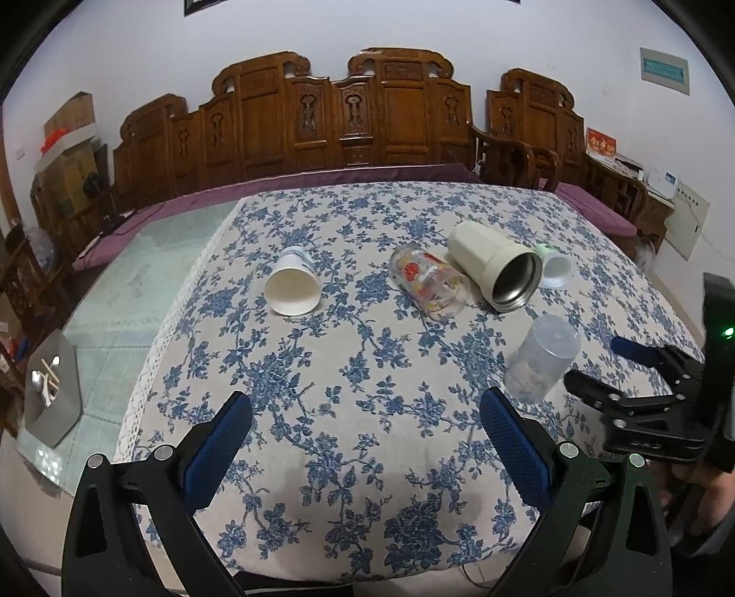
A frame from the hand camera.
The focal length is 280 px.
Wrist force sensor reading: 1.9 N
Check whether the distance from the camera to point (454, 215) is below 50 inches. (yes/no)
Yes
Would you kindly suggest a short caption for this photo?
Cups on a floral tablecloth
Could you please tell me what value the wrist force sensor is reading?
1.9 N
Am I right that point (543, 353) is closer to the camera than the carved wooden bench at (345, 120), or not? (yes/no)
Yes
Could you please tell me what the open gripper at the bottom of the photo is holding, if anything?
Nothing
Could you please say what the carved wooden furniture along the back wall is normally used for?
Sitting on
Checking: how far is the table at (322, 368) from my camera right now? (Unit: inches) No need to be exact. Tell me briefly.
Estimated at 12 inches.
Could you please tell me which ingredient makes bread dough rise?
Yeast
